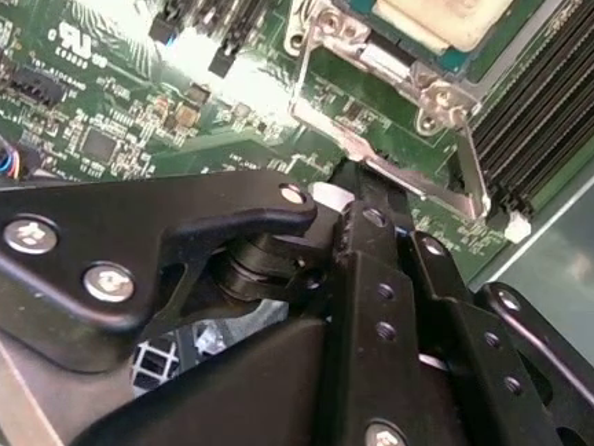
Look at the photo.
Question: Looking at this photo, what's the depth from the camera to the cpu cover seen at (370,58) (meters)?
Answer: 0.181 meters.

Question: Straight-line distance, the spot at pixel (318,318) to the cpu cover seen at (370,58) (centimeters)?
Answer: 11.8 centimeters.

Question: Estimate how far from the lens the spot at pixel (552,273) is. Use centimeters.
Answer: 20.0 centimeters.

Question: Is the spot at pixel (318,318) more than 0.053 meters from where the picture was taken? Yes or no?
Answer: Yes.

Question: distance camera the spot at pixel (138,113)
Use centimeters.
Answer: 20.3 centimeters.

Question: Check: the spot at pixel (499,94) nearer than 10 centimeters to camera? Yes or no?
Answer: No.

